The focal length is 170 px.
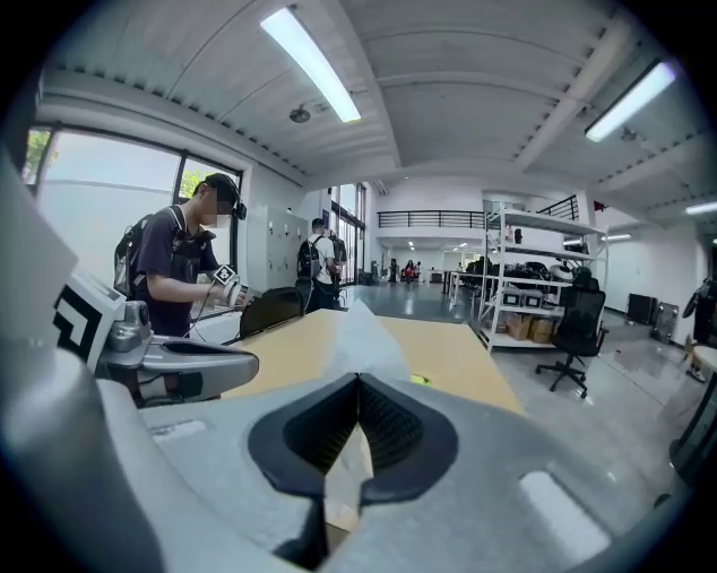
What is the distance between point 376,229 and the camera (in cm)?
502.7

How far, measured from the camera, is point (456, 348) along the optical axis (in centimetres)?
62.2

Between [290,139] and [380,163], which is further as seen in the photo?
[380,163]

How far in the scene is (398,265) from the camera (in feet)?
17.196

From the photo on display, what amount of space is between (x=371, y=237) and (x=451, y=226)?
7.666 ft

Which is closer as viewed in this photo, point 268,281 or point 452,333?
point 452,333

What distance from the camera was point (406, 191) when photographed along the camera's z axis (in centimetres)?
448.0

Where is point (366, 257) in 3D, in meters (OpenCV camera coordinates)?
(0.261, -0.909, 5.218)

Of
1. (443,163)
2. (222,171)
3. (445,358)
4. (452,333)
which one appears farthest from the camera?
(443,163)

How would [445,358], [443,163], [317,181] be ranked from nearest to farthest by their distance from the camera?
[445,358] → [443,163] → [317,181]

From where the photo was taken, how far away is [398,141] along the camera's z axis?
1.923 metres

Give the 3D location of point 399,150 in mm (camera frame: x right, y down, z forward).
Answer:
(612, -2029, 2124)

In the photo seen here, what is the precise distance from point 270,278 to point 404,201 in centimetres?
423.9

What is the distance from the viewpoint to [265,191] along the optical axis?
219.7cm

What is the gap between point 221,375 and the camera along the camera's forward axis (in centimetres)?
10.9

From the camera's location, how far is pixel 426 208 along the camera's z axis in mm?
4395

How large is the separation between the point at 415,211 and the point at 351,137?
314.2cm

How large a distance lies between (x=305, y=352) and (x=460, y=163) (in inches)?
123.00

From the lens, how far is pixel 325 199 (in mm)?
3681

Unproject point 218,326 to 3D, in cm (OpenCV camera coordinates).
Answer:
(-179.0, 50.7, 181.3)

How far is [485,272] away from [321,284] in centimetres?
226.2

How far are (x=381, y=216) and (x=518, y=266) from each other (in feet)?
12.738
